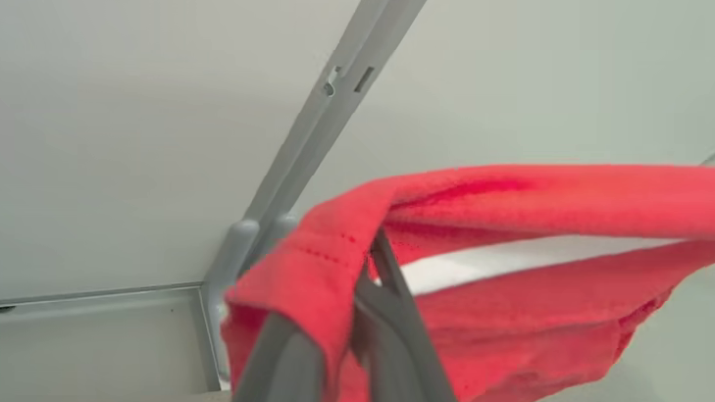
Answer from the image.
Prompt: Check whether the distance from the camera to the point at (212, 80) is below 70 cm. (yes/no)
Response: yes

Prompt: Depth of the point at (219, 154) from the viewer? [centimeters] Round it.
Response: Roughly 48 cm from the viewpoint.

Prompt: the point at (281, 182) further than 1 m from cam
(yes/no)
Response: no

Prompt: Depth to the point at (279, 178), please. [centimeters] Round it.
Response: Roughly 53 cm.

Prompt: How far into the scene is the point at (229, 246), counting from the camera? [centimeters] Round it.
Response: It's about 60 cm away.

